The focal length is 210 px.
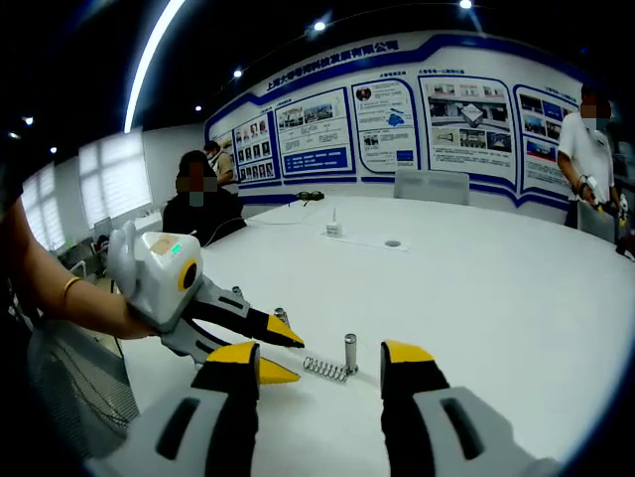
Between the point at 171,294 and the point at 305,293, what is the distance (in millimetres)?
254

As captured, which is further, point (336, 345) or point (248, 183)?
point (248, 183)

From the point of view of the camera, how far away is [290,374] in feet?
0.542

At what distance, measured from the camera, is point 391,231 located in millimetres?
595

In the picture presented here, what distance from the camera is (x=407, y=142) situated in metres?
1.822

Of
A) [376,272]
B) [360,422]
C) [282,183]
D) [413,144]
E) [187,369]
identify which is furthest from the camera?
[282,183]

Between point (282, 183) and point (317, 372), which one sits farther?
point (282, 183)

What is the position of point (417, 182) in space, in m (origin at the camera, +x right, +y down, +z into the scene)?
(0.518, -0.342, 1.009)

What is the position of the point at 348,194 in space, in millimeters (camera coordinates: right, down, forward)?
(337, -633, 2505)

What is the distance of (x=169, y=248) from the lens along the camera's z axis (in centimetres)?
12.1

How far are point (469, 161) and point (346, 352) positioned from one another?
7.025 feet

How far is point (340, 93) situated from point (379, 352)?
2.575 meters

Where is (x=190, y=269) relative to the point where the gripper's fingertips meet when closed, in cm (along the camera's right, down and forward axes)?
(-10.2, -4.4, 0.8)

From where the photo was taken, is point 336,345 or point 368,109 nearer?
point 336,345

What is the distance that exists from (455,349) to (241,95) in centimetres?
411.0

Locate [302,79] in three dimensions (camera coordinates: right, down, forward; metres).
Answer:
(-0.255, -2.209, 2.112)

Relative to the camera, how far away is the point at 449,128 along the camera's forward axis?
1.495 metres

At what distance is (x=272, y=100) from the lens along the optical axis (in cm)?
251.2

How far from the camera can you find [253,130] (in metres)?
2.958

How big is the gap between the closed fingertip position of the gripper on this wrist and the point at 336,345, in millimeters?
134

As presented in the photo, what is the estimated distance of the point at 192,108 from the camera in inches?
127.24

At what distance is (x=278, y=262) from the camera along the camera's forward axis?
0.479 meters

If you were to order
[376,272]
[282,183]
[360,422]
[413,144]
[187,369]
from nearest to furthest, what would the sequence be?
[360,422]
[187,369]
[376,272]
[413,144]
[282,183]

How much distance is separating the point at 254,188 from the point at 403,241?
11.388 ft

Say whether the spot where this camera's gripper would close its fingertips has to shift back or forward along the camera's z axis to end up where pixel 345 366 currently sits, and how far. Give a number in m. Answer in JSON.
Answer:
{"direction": "forward", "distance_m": 0.075}

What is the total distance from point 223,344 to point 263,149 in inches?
133.14

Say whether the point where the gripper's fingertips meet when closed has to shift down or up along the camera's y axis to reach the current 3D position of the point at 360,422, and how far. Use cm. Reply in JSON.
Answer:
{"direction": "down", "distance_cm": 10.4}
